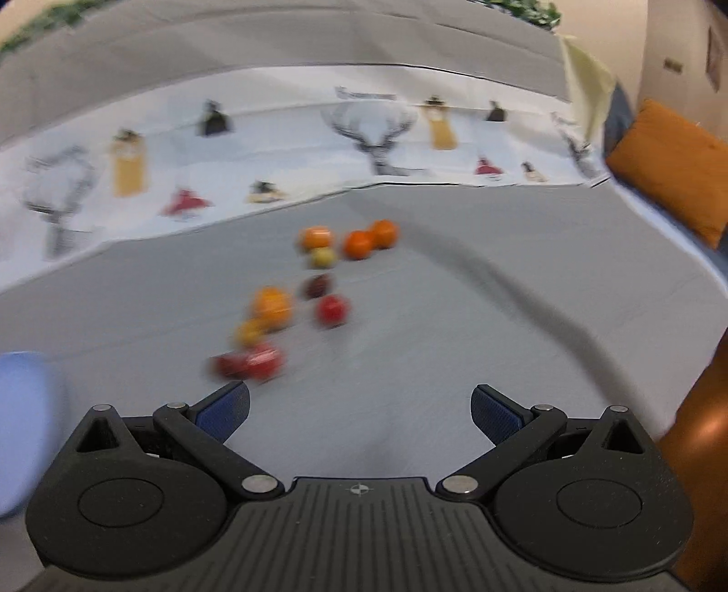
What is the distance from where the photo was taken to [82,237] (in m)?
0.414

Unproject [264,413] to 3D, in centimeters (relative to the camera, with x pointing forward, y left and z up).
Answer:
(24.7, 7.5, -8.2)

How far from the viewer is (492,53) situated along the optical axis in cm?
61.4

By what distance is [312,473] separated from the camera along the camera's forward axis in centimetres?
21.3

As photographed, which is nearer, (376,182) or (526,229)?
(526,229)

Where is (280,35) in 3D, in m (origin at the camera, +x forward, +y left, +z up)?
(0.466, 0.148, 0.498)

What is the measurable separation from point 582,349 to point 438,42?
67.7 cm

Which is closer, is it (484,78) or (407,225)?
(407,225)

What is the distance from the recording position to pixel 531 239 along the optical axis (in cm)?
47.2

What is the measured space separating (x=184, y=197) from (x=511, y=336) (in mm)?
520

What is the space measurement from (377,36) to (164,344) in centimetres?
66.0

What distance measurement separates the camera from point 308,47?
0.494m

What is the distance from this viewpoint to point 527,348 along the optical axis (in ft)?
1.009

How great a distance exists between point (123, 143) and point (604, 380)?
77.6 cm

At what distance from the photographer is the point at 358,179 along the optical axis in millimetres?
577

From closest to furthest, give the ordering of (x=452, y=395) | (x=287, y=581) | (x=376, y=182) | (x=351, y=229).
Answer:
(x=287, y=581) → (x=452, y=395) → (x=351, y=229) → (x=376, y=182)

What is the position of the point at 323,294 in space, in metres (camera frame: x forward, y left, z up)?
(0.358, 0.041, 0.013)

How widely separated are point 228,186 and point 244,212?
0.258 feet

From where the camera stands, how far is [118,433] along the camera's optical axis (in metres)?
0.064

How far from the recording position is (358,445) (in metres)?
0.232

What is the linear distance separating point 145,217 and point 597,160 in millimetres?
1117

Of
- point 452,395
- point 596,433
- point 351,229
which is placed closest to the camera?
point 596,433

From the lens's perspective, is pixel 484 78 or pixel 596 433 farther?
pixel 484 78
